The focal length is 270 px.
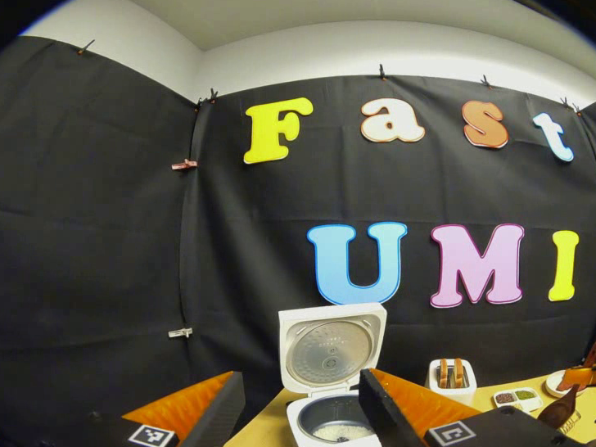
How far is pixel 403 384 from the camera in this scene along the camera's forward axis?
0.103 metres

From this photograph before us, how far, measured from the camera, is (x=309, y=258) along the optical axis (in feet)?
2.888

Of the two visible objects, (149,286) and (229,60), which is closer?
(149,286)

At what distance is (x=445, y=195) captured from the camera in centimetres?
78.3

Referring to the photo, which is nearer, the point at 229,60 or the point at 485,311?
the point at 485,311

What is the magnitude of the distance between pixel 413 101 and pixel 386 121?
6.86 inches

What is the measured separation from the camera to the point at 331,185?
0.902 metres

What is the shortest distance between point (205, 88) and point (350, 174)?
1002 mm

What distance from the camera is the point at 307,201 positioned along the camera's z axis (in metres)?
0.915

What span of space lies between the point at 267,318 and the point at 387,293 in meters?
0.426

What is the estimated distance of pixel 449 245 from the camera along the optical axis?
750 millimetres

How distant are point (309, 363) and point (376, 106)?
1009mm

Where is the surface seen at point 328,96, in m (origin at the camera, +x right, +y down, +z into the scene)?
(0.127, -0.603, 0.967)

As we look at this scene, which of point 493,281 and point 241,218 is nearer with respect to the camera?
point 493,281

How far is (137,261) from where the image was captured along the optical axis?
0.741 metres

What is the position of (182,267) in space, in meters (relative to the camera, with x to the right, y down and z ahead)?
(-0.443, 0.181, 0.918)

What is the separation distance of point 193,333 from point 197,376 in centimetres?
21.2

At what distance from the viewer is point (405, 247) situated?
79.7cm

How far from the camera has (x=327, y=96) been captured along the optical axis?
96.9cm

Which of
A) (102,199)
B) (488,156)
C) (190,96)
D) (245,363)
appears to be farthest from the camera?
(190,96)

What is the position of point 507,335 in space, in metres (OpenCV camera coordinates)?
(0.750, 0.411, 0.620)

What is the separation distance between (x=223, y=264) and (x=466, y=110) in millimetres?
1177

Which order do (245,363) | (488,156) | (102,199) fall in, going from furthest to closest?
1. (245,363)
2. (488,156)
3. (102,199)
